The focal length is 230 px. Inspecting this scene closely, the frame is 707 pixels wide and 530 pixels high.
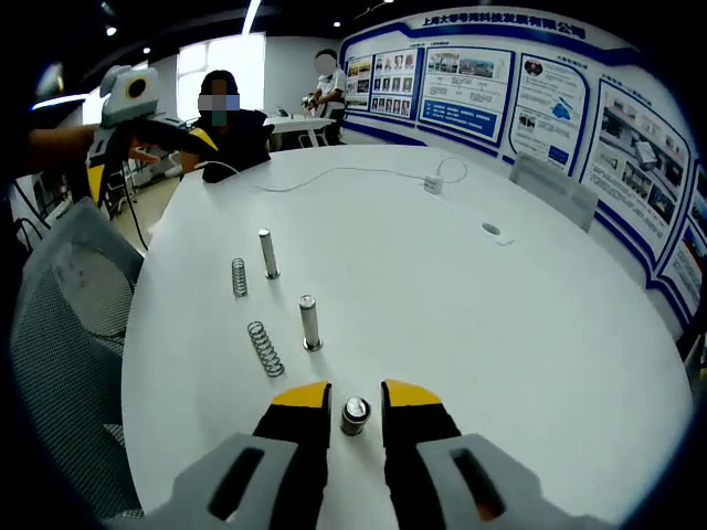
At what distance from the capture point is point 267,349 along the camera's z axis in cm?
18.1

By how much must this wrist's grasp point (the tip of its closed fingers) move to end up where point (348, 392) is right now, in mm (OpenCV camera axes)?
(-11, 31, 40)

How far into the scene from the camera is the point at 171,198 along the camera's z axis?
1.421 ft

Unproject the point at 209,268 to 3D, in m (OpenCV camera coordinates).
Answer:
(-0.189, -0.006, 0.255)

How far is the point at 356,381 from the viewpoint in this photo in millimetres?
173

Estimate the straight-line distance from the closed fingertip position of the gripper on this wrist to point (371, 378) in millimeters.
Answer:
56

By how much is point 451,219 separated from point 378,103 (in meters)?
3.51

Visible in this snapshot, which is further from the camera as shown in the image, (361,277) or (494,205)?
(494,205)

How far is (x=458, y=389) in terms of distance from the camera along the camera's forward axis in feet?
0.56

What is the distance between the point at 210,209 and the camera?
14.94 inches

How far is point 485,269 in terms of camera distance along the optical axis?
0.970ft

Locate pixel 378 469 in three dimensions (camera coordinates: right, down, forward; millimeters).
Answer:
(15, 136, 119)

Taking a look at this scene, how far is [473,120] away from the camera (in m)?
1.76

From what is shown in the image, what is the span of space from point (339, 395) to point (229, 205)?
396mm

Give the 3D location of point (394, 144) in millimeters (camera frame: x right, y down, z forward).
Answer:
(538, -1866, 2957)

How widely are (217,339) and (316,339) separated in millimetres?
99

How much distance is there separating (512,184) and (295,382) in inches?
38.30

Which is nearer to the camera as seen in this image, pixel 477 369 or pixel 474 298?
pixel 477 369

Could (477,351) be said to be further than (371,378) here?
Yes

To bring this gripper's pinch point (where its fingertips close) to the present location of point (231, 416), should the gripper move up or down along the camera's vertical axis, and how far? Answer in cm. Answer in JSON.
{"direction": "down", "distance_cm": 4.9}

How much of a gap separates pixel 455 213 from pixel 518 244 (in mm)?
141

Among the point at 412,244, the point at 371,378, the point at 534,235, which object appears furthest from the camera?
the point at 534,235

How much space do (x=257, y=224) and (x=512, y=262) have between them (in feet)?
1.35

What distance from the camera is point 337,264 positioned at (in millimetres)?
279

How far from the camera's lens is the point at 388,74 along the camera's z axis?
7.922 feet

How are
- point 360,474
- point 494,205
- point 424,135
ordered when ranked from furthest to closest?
point 424,135
point 494,205
point 360,474

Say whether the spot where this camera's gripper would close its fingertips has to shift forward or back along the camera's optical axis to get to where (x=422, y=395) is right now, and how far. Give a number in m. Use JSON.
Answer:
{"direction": "back", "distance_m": 0.042}
